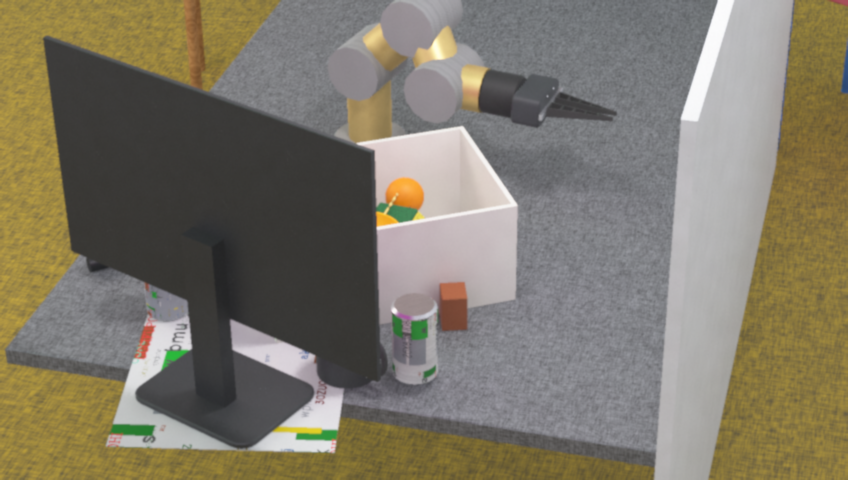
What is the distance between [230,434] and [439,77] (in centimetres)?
73.9

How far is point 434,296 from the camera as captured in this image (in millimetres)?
2780

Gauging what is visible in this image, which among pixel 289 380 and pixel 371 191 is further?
pixel 289 380

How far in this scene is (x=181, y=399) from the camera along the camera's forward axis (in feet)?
8.55

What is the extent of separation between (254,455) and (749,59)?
1220mm

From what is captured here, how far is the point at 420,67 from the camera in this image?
2976 mm

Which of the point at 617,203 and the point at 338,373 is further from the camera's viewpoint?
the point at 617,203

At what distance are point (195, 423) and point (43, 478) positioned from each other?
98.6 centimetres

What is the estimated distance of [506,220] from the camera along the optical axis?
2.75 m

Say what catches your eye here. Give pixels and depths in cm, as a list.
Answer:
- block (453, 306): 273.8 cm
- monitor (220, 232): 246.2 cm

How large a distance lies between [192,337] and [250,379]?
0.425 ft

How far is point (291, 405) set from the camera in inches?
102.02

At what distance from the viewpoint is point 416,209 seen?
2800 millimetres

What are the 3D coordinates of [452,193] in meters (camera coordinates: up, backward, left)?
(0.076, -3.003, -0.047)

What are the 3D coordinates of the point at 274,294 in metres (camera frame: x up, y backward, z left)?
(-0.073, -2.452, 0.201)

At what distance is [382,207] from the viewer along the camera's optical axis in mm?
2852

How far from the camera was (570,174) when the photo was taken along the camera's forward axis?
10.352 ft

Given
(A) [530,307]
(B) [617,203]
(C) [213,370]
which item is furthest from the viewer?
(B) [617,203]
